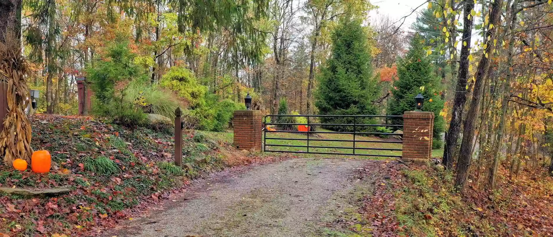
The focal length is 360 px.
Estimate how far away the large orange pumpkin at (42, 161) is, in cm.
498.4
